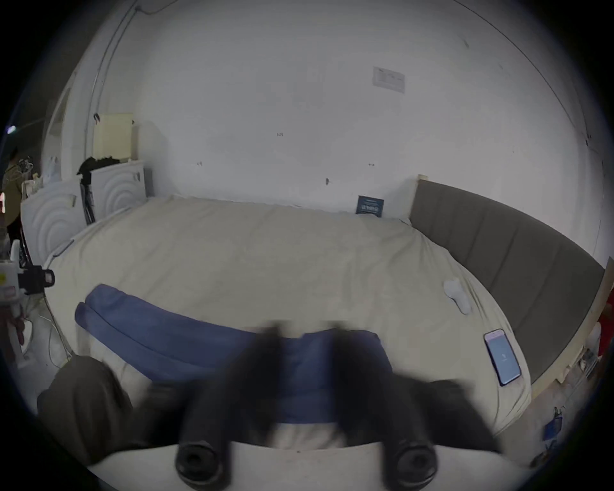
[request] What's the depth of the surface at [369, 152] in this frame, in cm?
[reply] Depth: 102.5 cm.
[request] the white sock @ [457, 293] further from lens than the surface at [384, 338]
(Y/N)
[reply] Y.
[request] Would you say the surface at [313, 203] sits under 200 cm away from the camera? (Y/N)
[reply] Y.
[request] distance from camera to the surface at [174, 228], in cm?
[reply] Maybe 63.8 cm.
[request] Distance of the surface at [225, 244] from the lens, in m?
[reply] 0.570 m or so.
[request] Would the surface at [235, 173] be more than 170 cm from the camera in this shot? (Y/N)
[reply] N.
